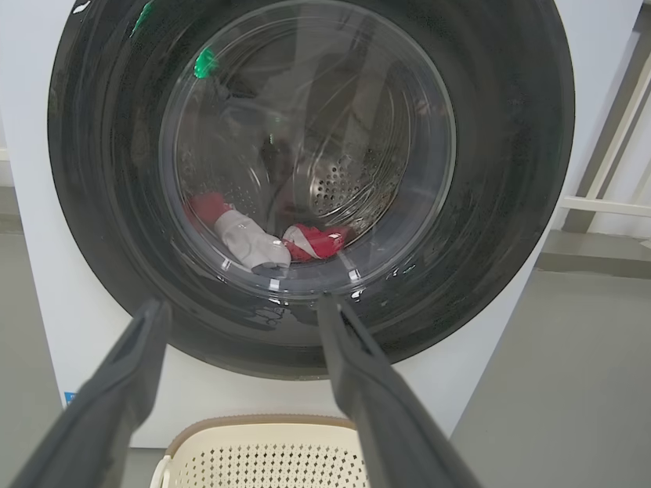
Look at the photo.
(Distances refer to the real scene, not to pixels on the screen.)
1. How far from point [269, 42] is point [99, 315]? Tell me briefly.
Looks like 0.33 meters.
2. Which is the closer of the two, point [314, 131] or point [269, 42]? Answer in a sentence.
Point [269, 42] is closest.
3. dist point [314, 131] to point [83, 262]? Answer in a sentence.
I'd say 0.27 meters.
